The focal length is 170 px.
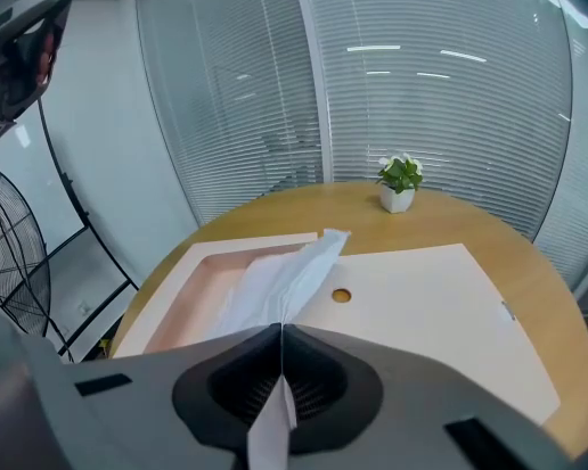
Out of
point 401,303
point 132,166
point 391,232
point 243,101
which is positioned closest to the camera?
point 401,303

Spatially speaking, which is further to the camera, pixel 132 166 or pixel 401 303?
pixel 132 166

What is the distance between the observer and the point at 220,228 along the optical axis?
472 mm

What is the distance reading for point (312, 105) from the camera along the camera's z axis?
613mm

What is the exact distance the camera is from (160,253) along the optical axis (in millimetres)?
1263

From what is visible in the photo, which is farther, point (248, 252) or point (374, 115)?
point (374, 115)

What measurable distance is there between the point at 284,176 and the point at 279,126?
0.797 feet

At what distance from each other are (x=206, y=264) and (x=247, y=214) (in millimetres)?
294

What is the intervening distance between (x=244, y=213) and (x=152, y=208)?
3.833ft

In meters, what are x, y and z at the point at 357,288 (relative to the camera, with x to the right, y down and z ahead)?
(0.095, 0.079, 0.245)

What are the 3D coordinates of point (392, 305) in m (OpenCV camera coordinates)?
(0.136, 0.095, 0.211)

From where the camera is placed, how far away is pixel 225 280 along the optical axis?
271 mm

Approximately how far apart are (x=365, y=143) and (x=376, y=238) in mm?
481

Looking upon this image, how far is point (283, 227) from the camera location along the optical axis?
0.434m

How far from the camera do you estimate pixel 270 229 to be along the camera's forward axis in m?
0.431

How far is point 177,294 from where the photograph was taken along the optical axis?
18.9cm

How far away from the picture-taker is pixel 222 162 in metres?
0.942

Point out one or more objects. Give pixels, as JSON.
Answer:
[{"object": "paper", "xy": [278, 277]}]
